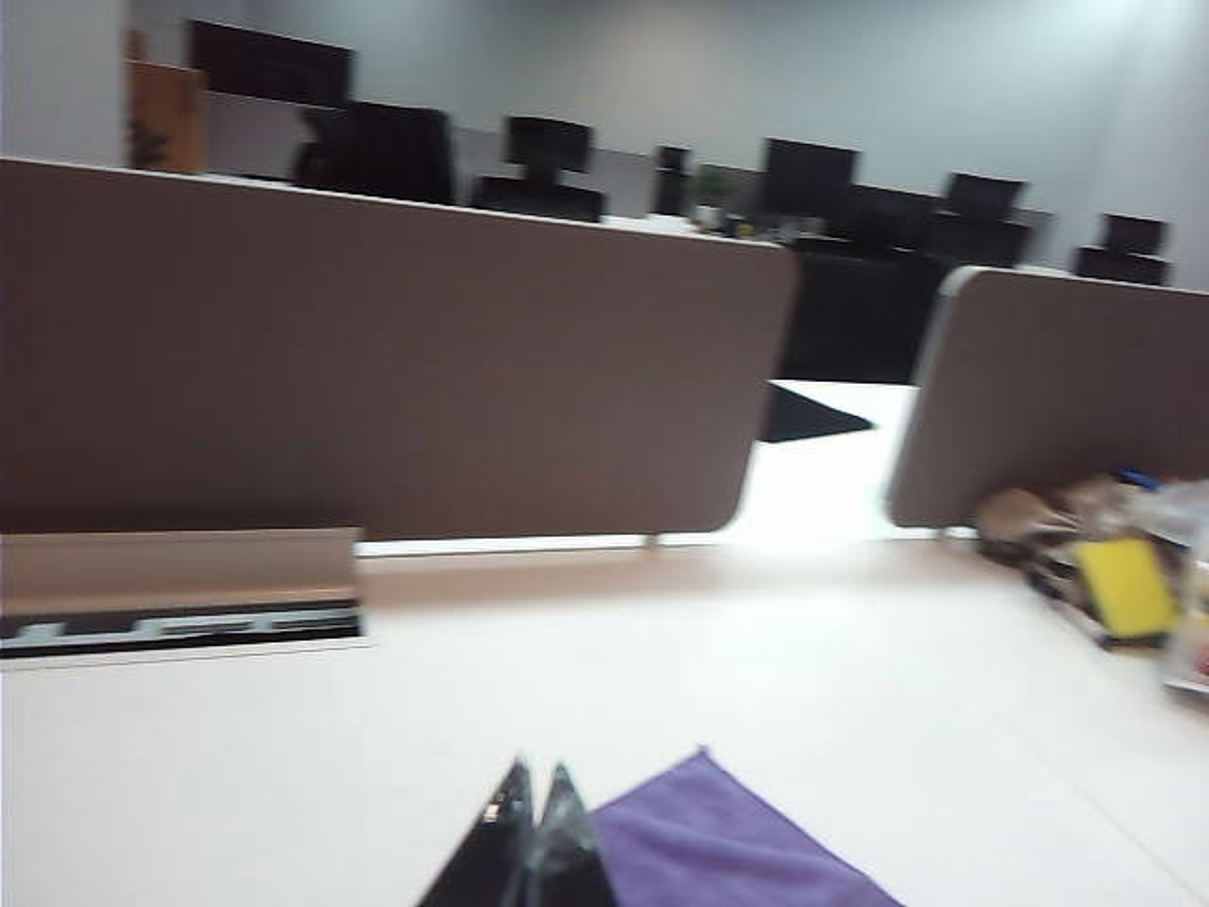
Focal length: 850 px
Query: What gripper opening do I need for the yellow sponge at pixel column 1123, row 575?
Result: 0.077 m
